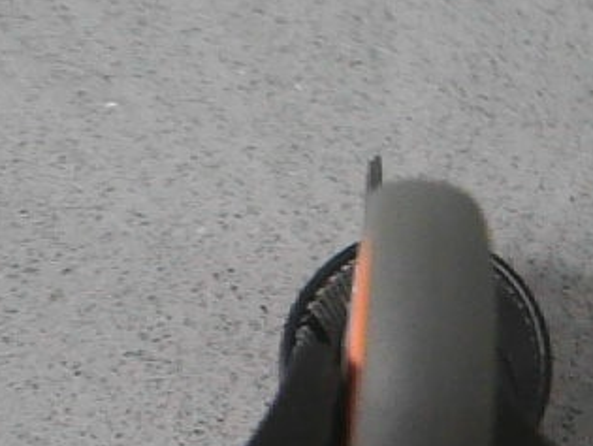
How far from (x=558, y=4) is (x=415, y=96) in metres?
0.089

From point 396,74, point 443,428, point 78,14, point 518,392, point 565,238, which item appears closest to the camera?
point 443,428

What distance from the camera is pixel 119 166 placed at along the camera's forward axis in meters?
0.457

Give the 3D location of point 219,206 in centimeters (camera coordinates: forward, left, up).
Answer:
(44.1, 3.6, 0.8)

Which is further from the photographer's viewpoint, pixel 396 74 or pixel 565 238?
pixel 396 74

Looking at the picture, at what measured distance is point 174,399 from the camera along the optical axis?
0.412 metres

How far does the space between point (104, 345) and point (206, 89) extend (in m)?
0.133

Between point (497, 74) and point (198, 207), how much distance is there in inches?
6.25

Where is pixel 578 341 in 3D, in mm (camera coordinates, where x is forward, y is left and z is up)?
(392, -122, -51)

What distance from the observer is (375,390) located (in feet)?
0.251

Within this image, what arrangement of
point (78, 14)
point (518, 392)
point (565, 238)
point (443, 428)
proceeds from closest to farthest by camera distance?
point (443, 428) → point (518, 392) → point (565, 238) → point (78, 14)

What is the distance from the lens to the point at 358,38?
461mm

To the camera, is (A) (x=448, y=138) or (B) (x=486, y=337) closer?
(B) (x=486, y=337)

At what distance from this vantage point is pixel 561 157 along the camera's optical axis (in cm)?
42.2

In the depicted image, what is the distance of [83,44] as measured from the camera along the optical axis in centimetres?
48.4

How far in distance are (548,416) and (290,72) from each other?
20.5cm

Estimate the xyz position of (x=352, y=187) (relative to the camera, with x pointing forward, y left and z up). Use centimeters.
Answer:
(43.4, -2.7, 1.7)

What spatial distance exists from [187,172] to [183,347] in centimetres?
8.5

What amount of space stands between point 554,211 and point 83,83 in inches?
9.54

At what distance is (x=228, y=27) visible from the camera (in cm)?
47.5

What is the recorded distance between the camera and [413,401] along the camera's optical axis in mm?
75

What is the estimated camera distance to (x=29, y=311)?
0.437 m
